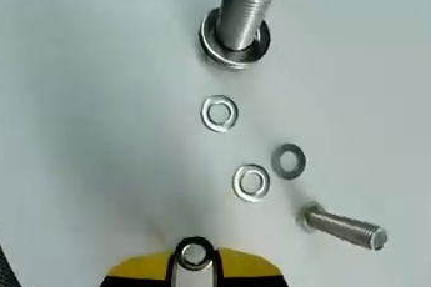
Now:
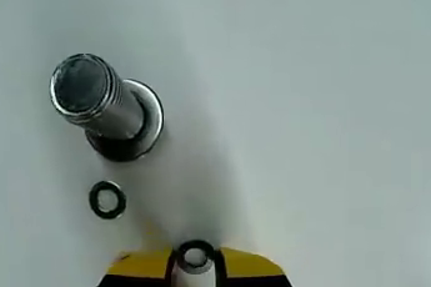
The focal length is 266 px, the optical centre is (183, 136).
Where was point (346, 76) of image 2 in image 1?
[374, 16]
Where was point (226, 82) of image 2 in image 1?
[296, 17]
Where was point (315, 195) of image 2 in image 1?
[376, 101]
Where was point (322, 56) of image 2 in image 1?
[355, 2]
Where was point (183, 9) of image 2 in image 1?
out of view
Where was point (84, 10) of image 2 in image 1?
out of view
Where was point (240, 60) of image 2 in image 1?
[301, 2]
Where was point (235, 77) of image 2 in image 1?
[301, 14]
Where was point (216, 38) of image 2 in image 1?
out of view
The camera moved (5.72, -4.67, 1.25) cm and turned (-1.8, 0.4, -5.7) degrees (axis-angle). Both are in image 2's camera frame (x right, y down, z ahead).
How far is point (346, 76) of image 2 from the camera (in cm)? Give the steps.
Same point in image 1: (374, 16)
Lens distortion: too large to triangulate
Estimated depth ≈ 13.6 cm
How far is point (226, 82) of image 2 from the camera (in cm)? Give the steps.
Same point in image 1: (296, 17)
Lens distortion: too large to triangulate
Estimated depth ≈ 13.4 cm
